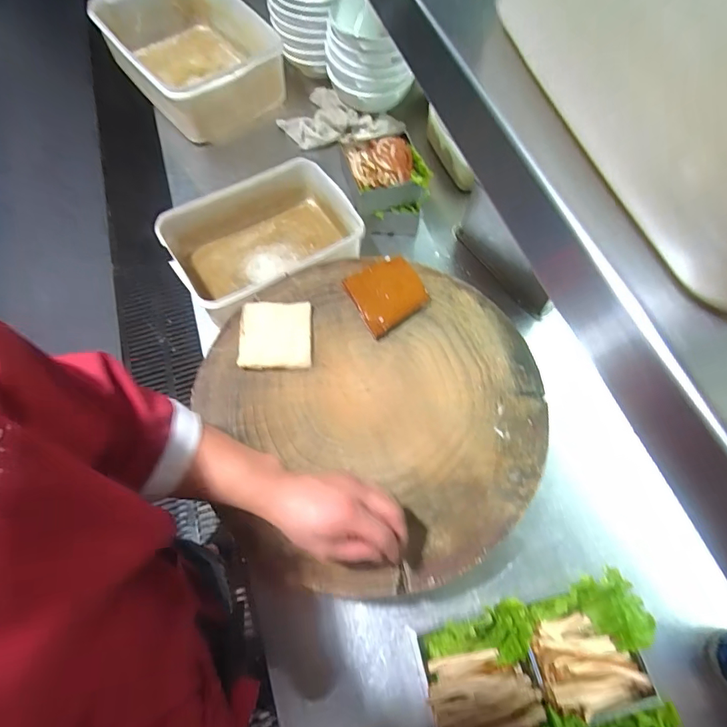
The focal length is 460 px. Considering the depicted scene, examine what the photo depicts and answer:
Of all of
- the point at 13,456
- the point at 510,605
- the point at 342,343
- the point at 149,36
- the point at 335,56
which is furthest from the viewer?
the point at 149,36

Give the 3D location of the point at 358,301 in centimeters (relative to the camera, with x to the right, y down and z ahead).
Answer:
(-0.7, -9.0, 66.1)

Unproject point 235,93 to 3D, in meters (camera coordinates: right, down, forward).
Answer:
(-0.259, -0.546, 0.927)

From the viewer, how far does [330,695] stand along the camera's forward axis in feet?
1.77

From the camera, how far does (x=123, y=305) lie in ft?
5.55

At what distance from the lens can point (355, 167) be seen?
30.78 inches

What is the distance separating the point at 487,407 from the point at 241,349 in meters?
0.34

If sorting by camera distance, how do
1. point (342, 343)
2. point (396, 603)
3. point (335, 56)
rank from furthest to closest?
point (335, 56) → point (342, 343) → point (396, 603)

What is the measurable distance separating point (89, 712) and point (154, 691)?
0.06m

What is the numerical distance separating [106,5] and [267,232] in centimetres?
68.0

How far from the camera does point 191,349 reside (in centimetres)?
163.3

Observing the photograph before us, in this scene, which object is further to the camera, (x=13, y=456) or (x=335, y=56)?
(x=335, y=56)

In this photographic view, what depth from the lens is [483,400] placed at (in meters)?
0.61

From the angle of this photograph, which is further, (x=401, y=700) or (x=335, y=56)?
(x=335, y=56)

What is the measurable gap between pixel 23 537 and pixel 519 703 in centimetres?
49.7

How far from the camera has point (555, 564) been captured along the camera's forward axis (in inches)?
23.58

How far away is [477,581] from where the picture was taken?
1.938ft

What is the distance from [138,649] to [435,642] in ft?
1.22

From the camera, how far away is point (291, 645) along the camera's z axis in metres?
0.55

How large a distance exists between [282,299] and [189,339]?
1086 mm

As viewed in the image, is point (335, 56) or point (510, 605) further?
point (335, 56)

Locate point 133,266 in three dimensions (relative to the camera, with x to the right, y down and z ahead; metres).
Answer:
(-0.831, -0.351, 1.655)

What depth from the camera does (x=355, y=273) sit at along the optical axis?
67.6 cm
